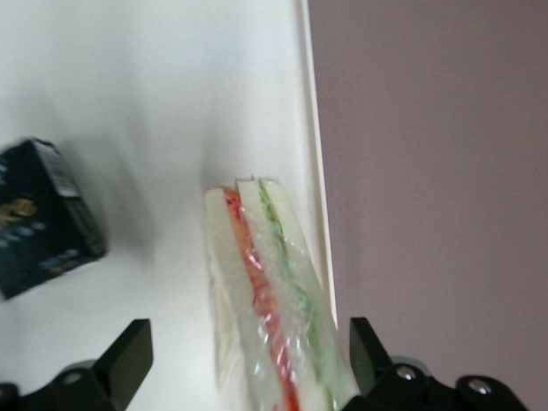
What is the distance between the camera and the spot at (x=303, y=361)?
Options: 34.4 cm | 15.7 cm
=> 15.7 cm
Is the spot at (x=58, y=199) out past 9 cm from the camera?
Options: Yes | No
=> Yes
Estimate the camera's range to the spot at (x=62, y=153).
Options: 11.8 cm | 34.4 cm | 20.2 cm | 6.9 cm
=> 20.2 cm
